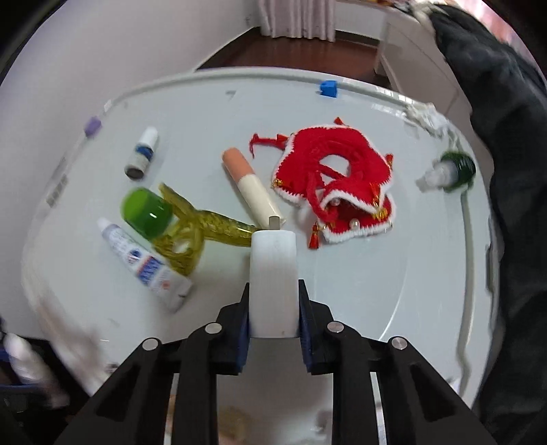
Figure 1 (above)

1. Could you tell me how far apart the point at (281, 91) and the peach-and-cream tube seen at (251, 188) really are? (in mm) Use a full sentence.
A string stretched from the point at (281, 91) to the peach-and-cream tube seen at (251, 188) would measure 157 mm.
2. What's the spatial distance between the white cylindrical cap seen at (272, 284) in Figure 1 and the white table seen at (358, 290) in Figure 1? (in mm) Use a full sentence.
The actual distance between the white cylindrical cap seen at (272, 284) in Figure 1 and the white table seen at (358, 290) in Figure 1 is close to 73 mm.
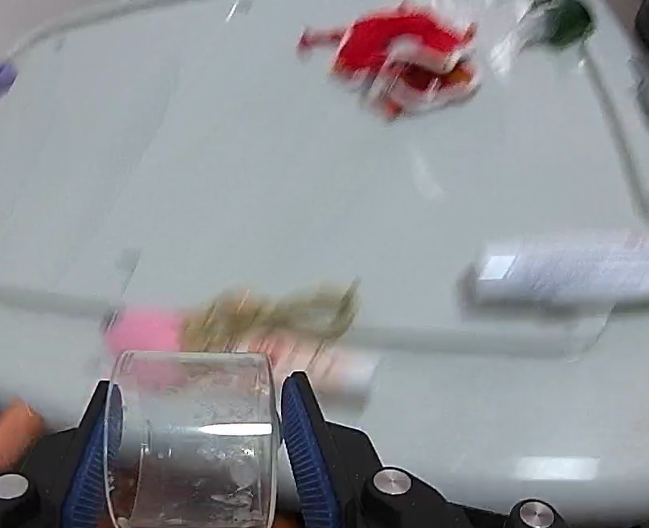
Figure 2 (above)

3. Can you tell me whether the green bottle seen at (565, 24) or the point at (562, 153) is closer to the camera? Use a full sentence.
Of the green bottle seen at (565, 24) and the point at (562, 153), the lower depth value goes to the point at (562, 153).
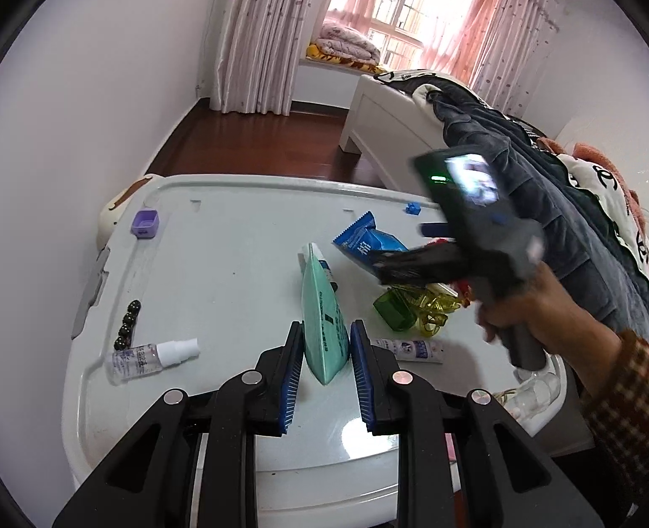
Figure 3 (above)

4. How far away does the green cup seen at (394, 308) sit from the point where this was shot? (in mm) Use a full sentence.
Measured from the camera, the green cup seen at (394, 308) is 266 mm away.
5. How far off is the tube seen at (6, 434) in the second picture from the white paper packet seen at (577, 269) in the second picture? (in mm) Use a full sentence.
The estimated distance from the tube seen at (6, 434) in the second picture to the white paper packet seen at (577, 269) in the second picture is 259 mm.
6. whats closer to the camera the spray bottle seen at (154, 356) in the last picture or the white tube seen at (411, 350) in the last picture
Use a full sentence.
The nearer to the camera, of the spray bottle seen at (154, 356) in the last picture and the white tube seen at (411, 350) in the last picture, is the spray bottle.
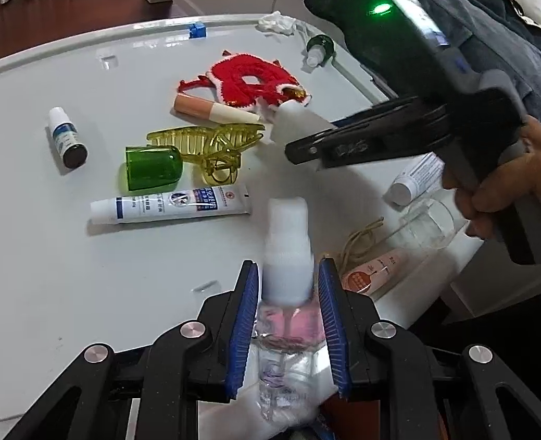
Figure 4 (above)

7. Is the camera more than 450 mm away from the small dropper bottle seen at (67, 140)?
No
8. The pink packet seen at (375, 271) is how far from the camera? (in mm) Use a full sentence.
The camera's distance to the pink packet seen at (375, 271) comes out to 228 mm.
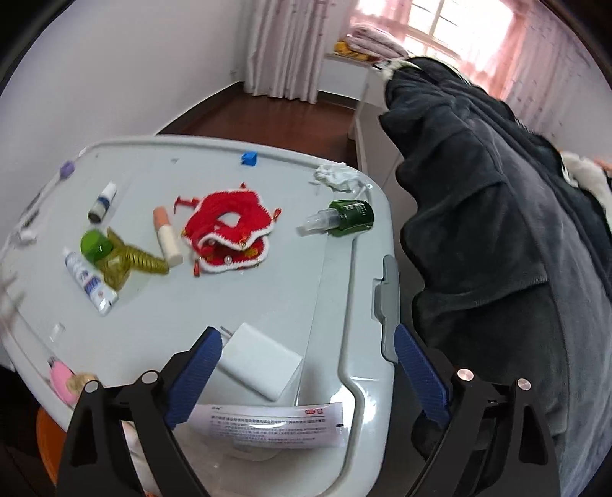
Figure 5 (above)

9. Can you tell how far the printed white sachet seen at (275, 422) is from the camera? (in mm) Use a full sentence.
The distance from the camera to the printed white sachet seen at (275, 422) is 135 mm.
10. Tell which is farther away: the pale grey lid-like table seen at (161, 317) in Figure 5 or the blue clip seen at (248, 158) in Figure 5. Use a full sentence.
Of the pale grey lid-like table seen at (161, 317) in Figure 5 and the blue clip seen at (248, 158) in Figure 5, the more remote from the camera is the blue clip.
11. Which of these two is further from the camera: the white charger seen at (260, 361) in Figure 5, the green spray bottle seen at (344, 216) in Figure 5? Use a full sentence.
Of the two, the white charger seen at (260, 361) in Figure 5 and the green spray bottle seen at (344, 216) in Figure 5, the farther is the green spray bottle.
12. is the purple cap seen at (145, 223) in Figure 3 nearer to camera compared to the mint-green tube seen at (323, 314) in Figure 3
No
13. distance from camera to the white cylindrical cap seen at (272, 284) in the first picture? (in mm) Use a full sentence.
The image puts the white cylindrical cap seen at (272, 284) in the first picture at a depth of 93 mm.
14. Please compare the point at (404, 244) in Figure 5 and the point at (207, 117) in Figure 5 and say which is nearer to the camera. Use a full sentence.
Weighing the point at (404, 244) in Figure 5 against the point at (207, 117) in Figure 5 for camera distance, the nearer is the point at (404, 244) in Figure 5.
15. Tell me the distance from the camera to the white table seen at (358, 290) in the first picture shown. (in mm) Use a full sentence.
Looking through the camera, the white table seen at (358, 290) in the first picture shown is about 134 mm away.
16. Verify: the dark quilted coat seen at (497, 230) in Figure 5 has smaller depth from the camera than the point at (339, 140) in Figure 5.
Yes
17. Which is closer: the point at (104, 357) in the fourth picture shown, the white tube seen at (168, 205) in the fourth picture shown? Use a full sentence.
In the comparison between the point at (104, 357) in the fourth picture shown and the white tube seen at (168, 205) in the fourth picture shown, the closer to the camera is the point at (104, 357) in the fourth picture shown.
